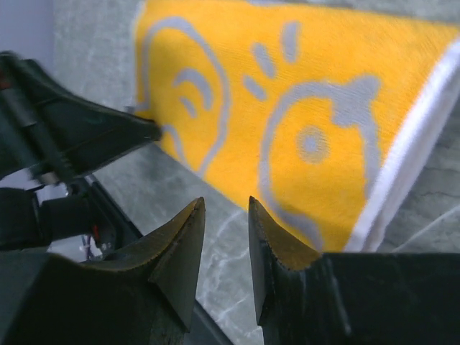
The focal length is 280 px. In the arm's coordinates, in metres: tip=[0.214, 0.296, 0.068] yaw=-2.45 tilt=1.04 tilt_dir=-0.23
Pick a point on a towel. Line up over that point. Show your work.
Towel: pixel (309, 109)
Going straight down, the gripper lands at: (274, 195)
Error right in the picture ≈ 0.024 m
Error up in the picture ≈ 0.051 m
Picture right, in the arm's axes = (cos(yaw), sin(yaw)) = (cos(-2.45), sin(-2.45)) = (-0.770, -0.638)
Picture up, in the arm's axes = (-sin(yaw), cos(yaw)) = (0.638, -0.770)
Move = error right · picture right + error up · picture up = 0.024 · (-0.770, -0.638) + 0.051 · (0.638, -0.770) = (0.014, -0.055) m
Target = tip + move = (0.214, 0.296) + (0.014, -0.055) = (0.228, 0.241) m
Distance to move = √(0.014² + (-0.055)²) = 0.057 m
Lined up already (within 0.02 m)? 0.057 ≥ 0.02, so no
